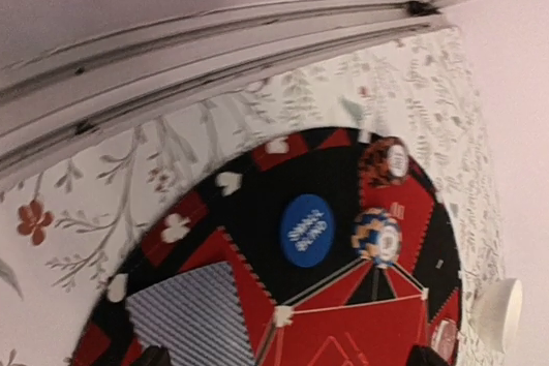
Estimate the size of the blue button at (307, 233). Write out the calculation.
True size ≈ 4.8 cm
Opposite edges: (307, 194), (307, 267)
Apparent size = 267 − 194 = 73 px
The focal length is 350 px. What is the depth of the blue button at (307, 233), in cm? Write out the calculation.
Depth = focal length × true size ÷ apparent size = 350 × 4.8 ÷ 73 = 23.0 cm
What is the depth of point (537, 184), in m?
0.499
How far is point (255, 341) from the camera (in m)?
0.202
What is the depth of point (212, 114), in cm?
19.1
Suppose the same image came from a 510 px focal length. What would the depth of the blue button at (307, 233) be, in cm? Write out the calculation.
Depth = focal length × true size ÷ apparent size = 510 × 4.8 ÷ 73 = 33.5 cm
